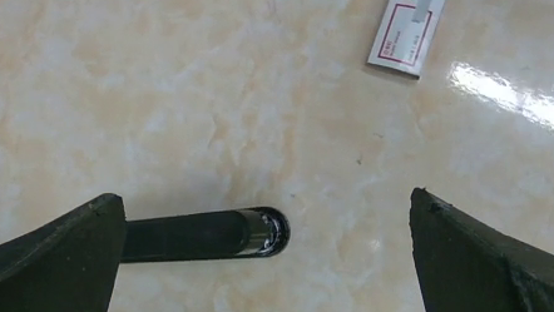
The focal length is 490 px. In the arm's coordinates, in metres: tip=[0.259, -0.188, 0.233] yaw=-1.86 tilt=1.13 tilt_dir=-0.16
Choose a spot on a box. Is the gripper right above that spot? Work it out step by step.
Box: at (406, 31)
Going straight down, the gripper lands at: (345, 237)
Gap right in the picture ≈ 0.052 m
Gap up in the picture ≈ 0.142 m
Picture right, in the arm's axes = (cos(yaw), sin(yaw)) = (cos(-1.86), sin(-1.86)) = (-0.285, -0.958)
Picture up, in the arm's axes = (-sin(yaw), cos(yaw)) = (0.958, -0.285)
Move = gap right * picture right + gap up * picture up = 0.052 * (-0.285, -0.958) + 0.142 * (0.958, -0.285) = (0.121, -0.090) m
New position = tip + move = (0.259, -0.188) + (0.121, -0.090) = (0.380, -0.278) m
Length of the move = sqrt(0.121^2 + (-0.090)^2) = 0.151 m
Lined up (within 0.02 m)? 0.151 >= 0.02, so no
